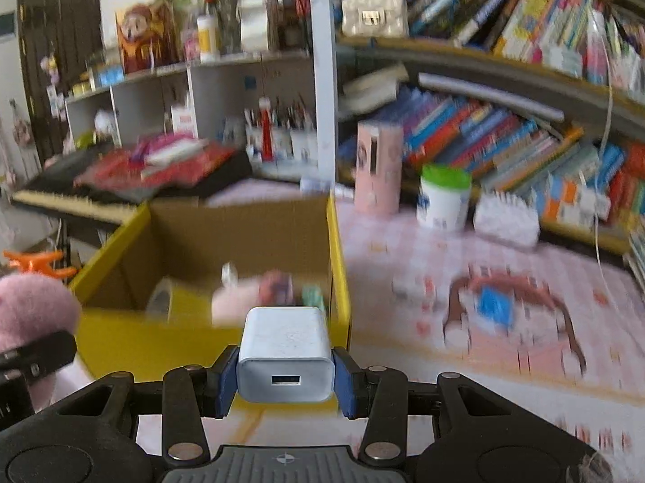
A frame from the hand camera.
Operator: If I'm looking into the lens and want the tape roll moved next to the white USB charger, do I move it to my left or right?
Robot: left
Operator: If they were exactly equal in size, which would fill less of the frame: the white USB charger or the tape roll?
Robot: the tape roll
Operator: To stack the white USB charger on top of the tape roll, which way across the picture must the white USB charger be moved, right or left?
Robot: left
